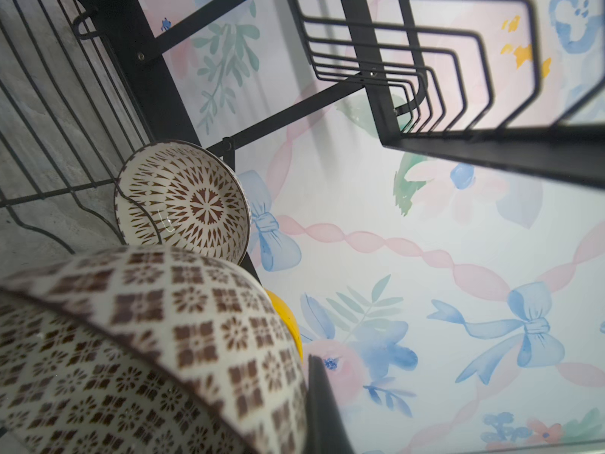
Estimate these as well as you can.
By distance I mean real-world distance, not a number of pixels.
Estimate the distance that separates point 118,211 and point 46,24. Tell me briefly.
Best guess: 15.5 cm.

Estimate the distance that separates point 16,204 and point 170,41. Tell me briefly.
Best guess: 16.7 cm.

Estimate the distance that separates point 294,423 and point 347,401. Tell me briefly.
Best guess: 47.1 cm.

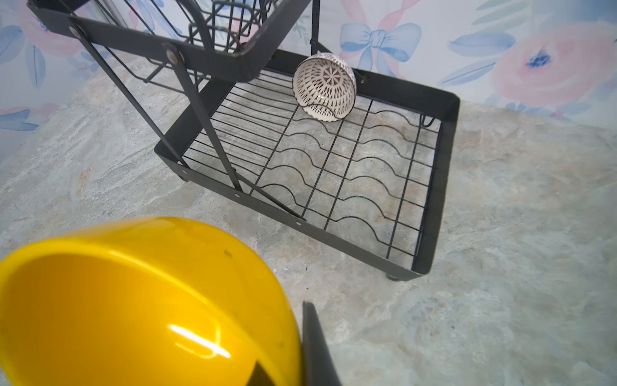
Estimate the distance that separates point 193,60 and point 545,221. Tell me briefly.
Best guess: 48.7 cm.

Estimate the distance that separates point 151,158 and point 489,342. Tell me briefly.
Best guess: 58.1 cm.

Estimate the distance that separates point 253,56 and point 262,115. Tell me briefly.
Best guess: 31.8 cm.

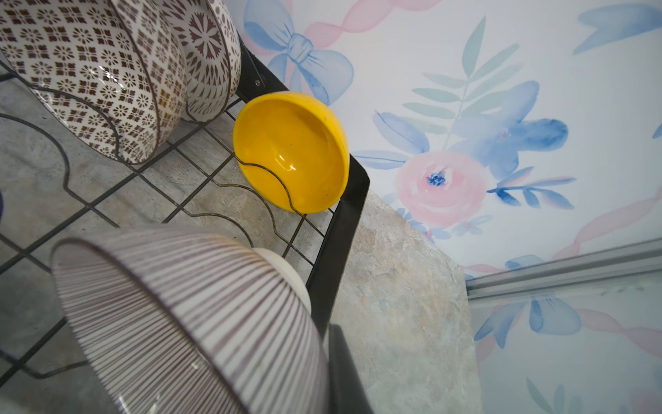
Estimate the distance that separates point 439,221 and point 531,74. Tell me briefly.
Best guess: 22.0 cm.

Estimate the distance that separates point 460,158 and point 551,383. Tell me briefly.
Best guess: 33.0 cm.

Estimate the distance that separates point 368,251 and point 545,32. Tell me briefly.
Best guess: 27.0 cm.

